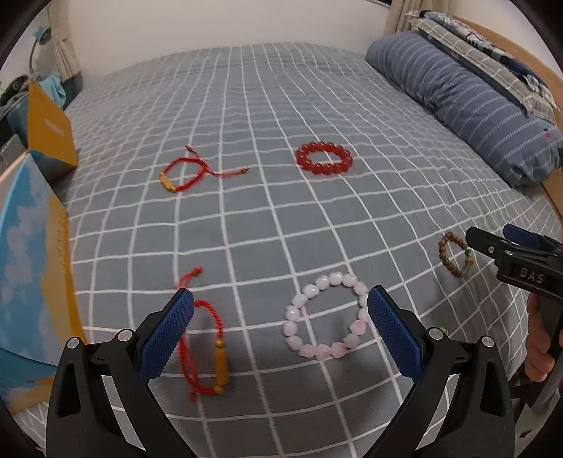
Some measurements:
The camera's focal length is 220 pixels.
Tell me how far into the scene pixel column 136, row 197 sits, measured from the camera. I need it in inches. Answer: 8.6
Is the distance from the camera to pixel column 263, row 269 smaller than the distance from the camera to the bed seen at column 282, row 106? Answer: Yes
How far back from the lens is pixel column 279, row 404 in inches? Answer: 4.6
